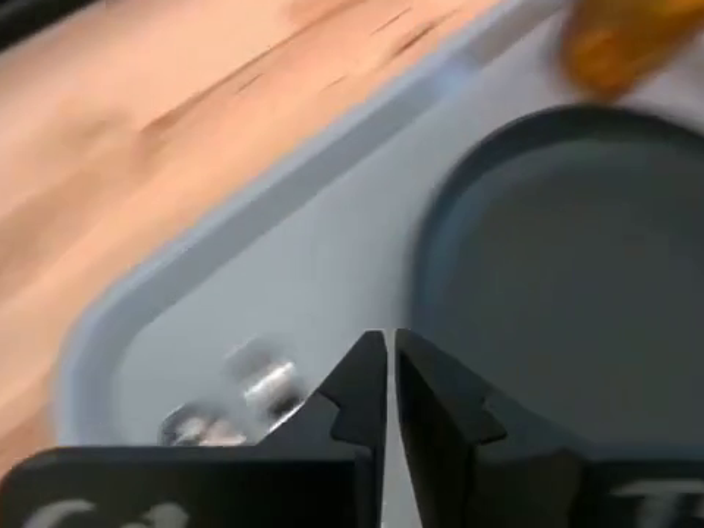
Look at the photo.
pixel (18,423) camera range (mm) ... 231
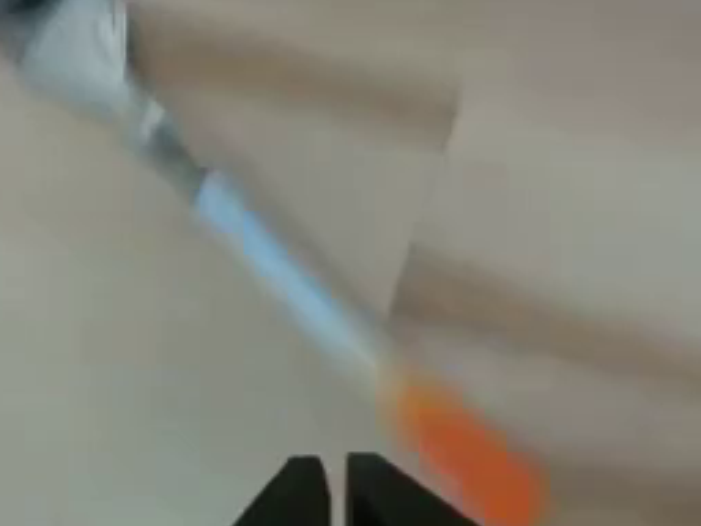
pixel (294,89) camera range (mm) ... 160
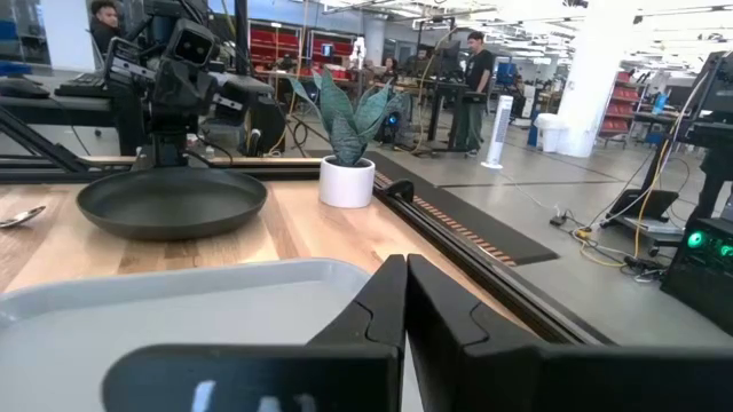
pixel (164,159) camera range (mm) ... 652
